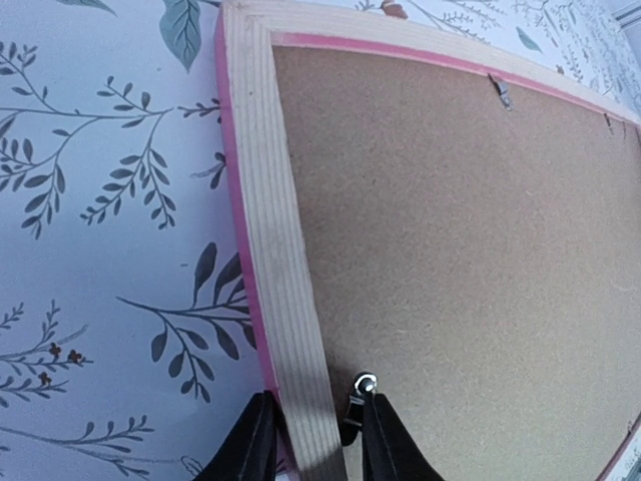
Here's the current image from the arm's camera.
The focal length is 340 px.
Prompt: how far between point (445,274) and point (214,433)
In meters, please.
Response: 0.096 m

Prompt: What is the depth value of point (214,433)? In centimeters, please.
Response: 9.0 cm

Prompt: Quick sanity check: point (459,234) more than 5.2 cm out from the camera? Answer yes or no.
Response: yes

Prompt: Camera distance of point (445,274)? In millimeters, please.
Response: 118 mm

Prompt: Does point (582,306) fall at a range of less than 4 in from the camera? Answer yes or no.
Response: no

